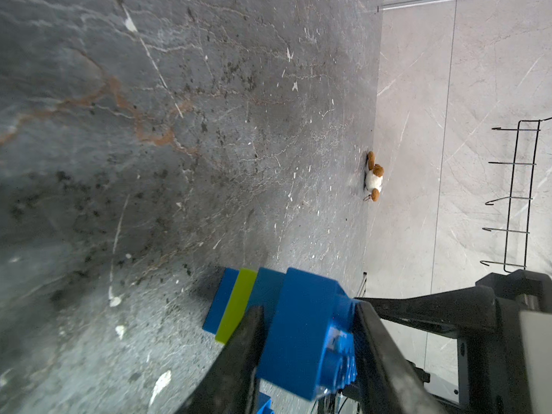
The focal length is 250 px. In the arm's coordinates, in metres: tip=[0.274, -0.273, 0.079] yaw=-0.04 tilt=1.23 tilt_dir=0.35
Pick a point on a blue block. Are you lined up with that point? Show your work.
Blue block: at (222, 295)
Spot straight below the gripper: (308, 321)
Error right in the picture ≈ 0.026 m, after correcting for the viewing angle (in raw pixels, the point is left of the landing spot)
Error up in the picture ≈ -0.015 m, after correcting for the viewing angle (in raw pixels, the point is above the landing spot)
Picture right, in the arm's axes = (cos(yaw), sin(yaw)) = (cos(-0.04), sin(-0.04)) = (0.999, -0.040)
Picture up, in the arm's axes = (-sin(yaw), cos(yaw)) = (0.040, 0.999)
Move = error right × picture right + error up × picture up = 0.026 × (0.999, -0.040) + (-0.015) × (0.040, 0.999) = (0.025, -0.016) m
Goal = tip + move = (0.274, -0.273) + (0.025, -0.016) = (0.299, -0.289) m
Length of the move = √(0.025² + (-0.016)²) = 0.030 m
Lined up (within 0.02 m)? 0.030 ≥ 0.02, so no
